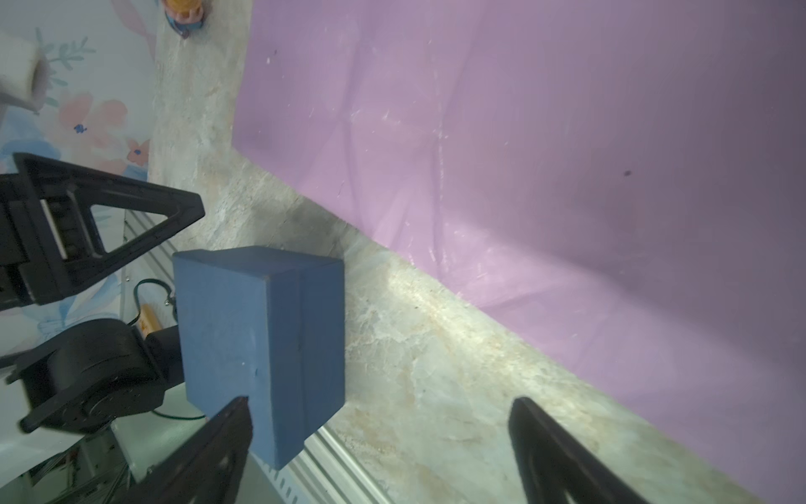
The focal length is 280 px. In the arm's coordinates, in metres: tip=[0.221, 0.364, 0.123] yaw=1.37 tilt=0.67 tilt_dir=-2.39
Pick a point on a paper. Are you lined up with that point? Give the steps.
Paper: at (567, 152)
Spot straight below the gripper: (469, 319)
Error right in the picture ≈ 0.049 m
Error up in the picture ≈ 0.093 m
Picture right, in the arm's axes = (cos(yaw), sin(yaw)) = (cos(1.37), sin(1.37)) = (0.199, 0.980)
Picture up, in the arm's axes = (-sin(yaw), cos(yaw)) = (-0.980, 0.199)
Move = error right * picture right + error up * picture up = 0.049 * (0.199, 0.980) + 0.093 * (-0.980, 0.199) = (-0.081, 0.067) m
Goal = tip + move = (0.221, 0.364) + (-0.081, 0.067) = (0.140, 0.431) m
Distance to move = sqrt((-0.081)^2 + 0.067^2) = 0.105 m
Lined up (within 0.02 m)? 0.105 >= 0.02, so no
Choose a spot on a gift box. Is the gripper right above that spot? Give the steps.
Gift box: at (257, 340)
Spot straight below the gripper: (469, 319)
Error right in the picture ≈ -0.115 m
Error up in the picture ≈ -0.012 m
Picture right, in the arm's axes = (cos(yaw), sin(yaw)) = (cos(1.37), sin(1.37)) = (0.199, 0.980)
Picture up, in the arm's axes = (-sin(yaw), cos(yaw)) = (-0.980, 0.199)
Move = error right * picture right + error up * picture up = -0.115 * (0.199, 0.980) + (-0.012) * (-0.980, 0.199) = (-0.011, -0.115) m
Goal = tip + move = (0.221, 0.364) + (-0.011, -0.115) = (0.210, 0.249) m
Distance to move = sqrt((-0.011)^2 + (-0.115)^2) = 0.116 m
Lined up (within 0.02 m)? 0.116 >= 0.02, so no
